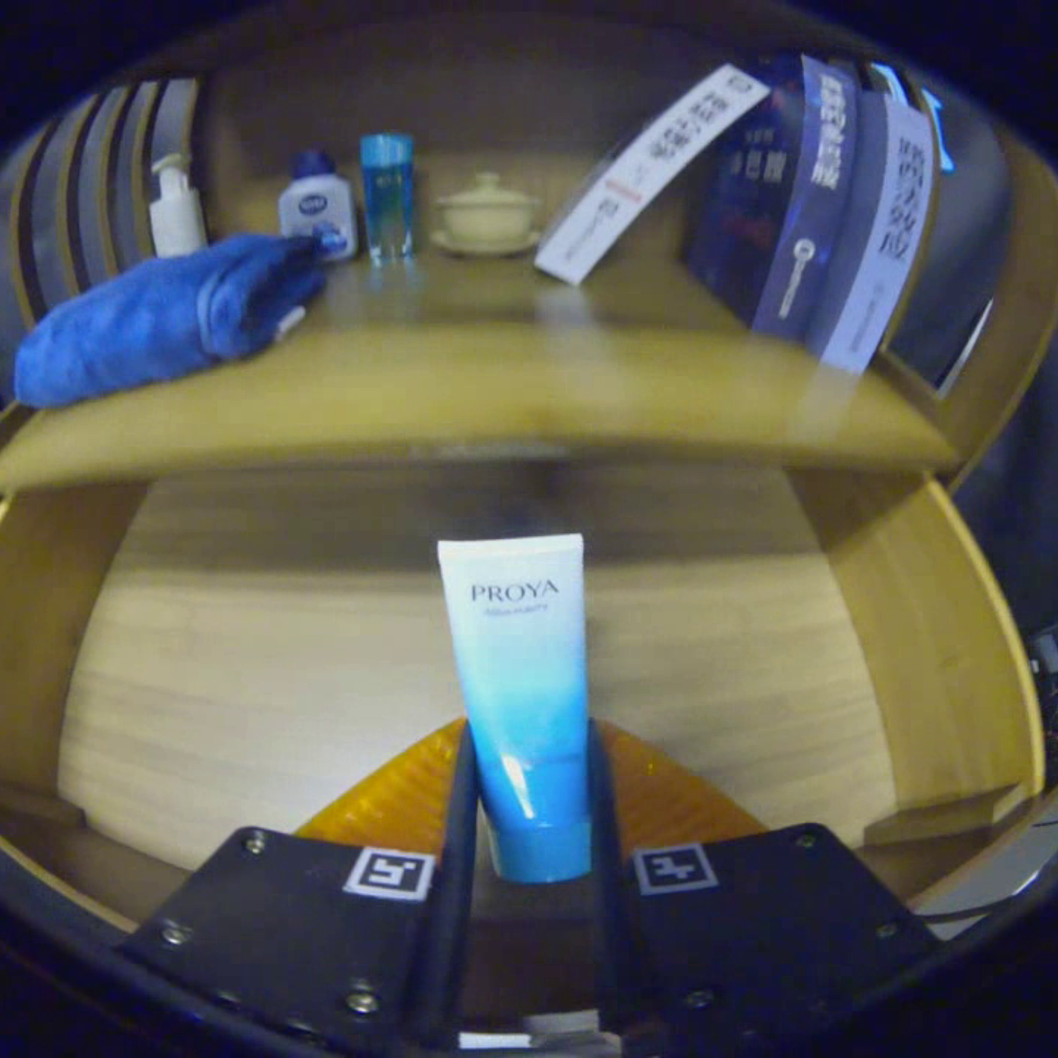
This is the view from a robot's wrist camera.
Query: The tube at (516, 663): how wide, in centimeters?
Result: 3.4
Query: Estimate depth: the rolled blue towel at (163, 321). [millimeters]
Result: 139
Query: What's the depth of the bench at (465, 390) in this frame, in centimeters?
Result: 17.4
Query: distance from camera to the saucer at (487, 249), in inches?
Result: 11.0
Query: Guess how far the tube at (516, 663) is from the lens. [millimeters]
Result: 121
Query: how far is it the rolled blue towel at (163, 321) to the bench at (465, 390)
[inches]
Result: 5.8
